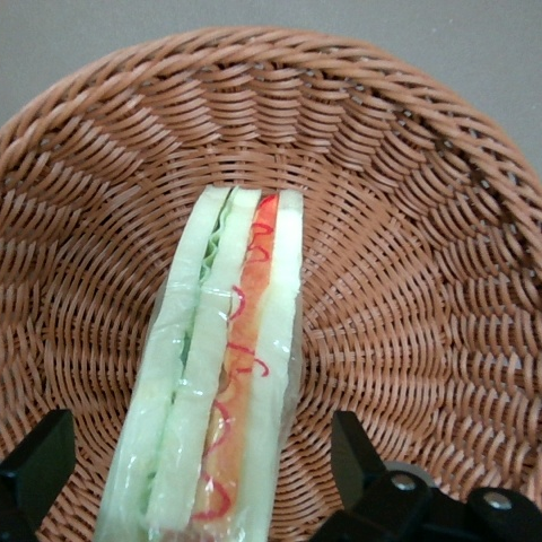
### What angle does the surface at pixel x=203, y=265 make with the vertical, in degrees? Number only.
41

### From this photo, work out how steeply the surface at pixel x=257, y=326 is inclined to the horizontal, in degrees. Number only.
41

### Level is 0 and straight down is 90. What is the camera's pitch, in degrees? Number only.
81

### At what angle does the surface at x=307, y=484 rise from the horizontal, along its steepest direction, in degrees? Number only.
2

